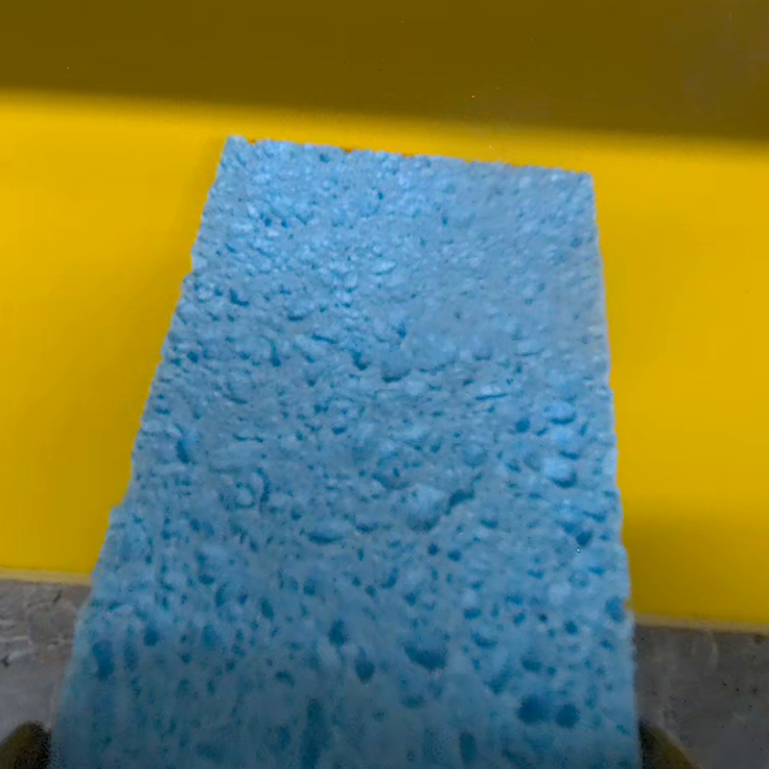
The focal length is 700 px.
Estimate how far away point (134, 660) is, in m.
0.09
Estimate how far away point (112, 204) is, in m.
0.16
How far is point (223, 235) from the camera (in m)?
0.13
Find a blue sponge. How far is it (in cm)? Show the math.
Location: (419, 537)
Edges: (109, 526), (628, 578)
Size in the image = sqrt((628 - 109)**2 + (578 - 526)**2) = 522 px
True size ~ 7.3 cm
Depth = focal length * true size / size in the image = 700 * 7.3 / 522 = 9.8 cm
